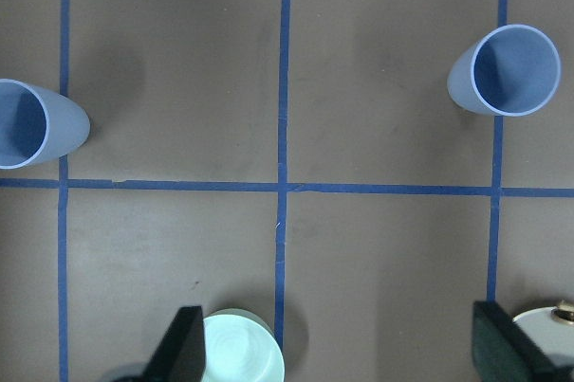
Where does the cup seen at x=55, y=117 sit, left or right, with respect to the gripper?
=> left
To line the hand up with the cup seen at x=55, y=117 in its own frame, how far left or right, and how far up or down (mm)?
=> left by 242 millimeters, then up by 68 millimeters
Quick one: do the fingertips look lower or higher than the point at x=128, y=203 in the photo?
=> lower
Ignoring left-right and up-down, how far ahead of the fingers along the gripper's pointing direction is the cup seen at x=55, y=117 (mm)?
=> 251 millimeters
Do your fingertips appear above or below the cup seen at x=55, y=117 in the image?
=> below
